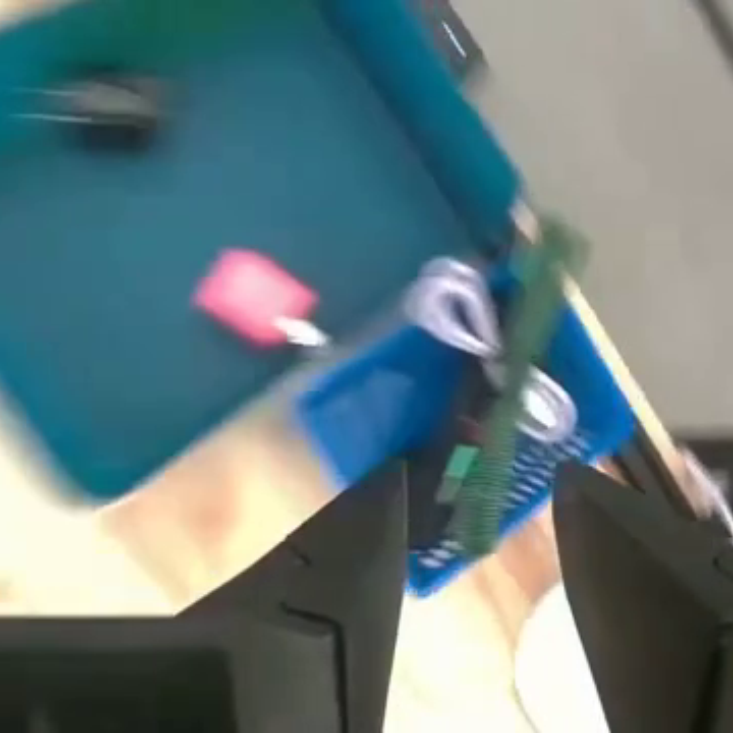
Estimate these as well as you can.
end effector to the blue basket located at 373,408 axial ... 22.6 centimetres
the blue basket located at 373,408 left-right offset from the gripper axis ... 3.5 centimetres to the left
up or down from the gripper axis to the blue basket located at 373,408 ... down
